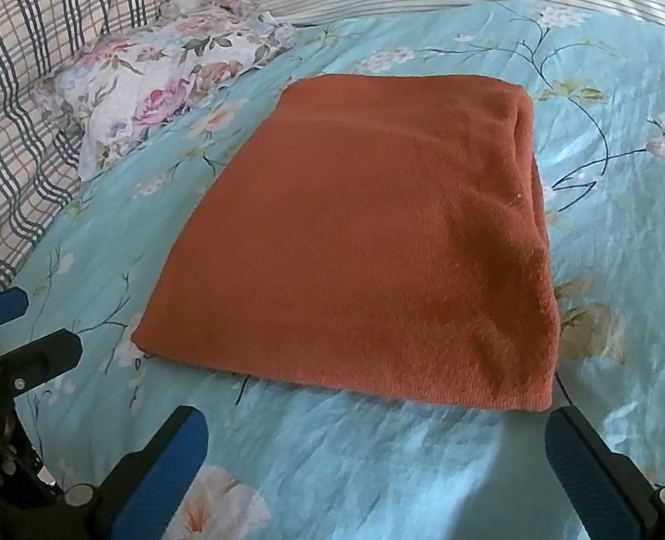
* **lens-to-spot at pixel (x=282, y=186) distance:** 0.270 m
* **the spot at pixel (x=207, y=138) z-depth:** 0.501 m
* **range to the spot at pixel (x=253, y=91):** 0.553 m
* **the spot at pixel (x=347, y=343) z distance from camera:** 0.182 m
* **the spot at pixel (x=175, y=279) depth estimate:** 0.251 m
